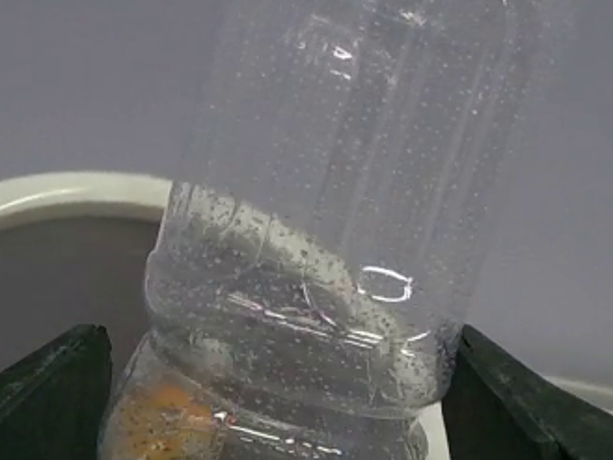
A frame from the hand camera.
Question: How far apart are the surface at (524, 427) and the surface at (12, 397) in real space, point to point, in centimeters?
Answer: 7.1

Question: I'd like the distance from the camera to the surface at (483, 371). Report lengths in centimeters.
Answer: 11.5

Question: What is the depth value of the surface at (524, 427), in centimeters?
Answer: 9.2

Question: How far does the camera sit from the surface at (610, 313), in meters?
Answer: 0.736

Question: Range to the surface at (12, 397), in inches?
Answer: 4.1

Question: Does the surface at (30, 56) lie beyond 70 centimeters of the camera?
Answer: No

